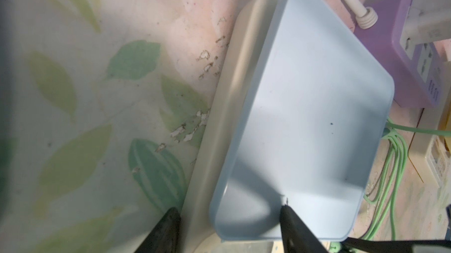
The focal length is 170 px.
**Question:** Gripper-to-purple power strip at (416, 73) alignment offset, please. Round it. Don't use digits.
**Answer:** Right eighteen centimetres; up five centimetres

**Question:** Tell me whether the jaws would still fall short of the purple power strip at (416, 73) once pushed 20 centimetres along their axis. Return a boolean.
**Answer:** False

